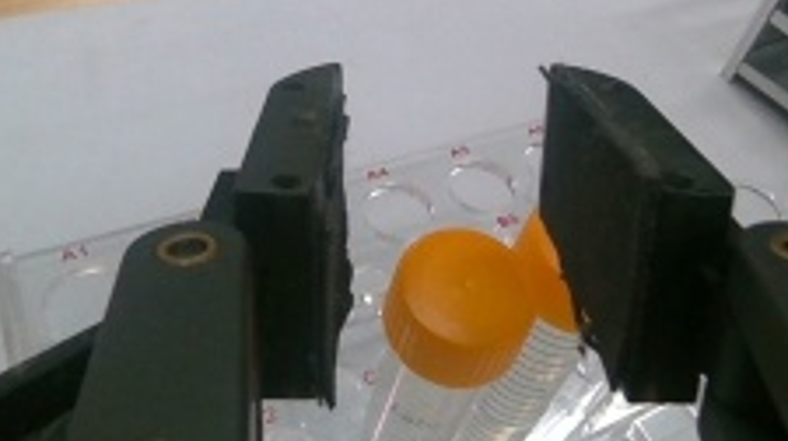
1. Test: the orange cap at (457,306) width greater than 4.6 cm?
no
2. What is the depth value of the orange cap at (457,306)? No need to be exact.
11 cm
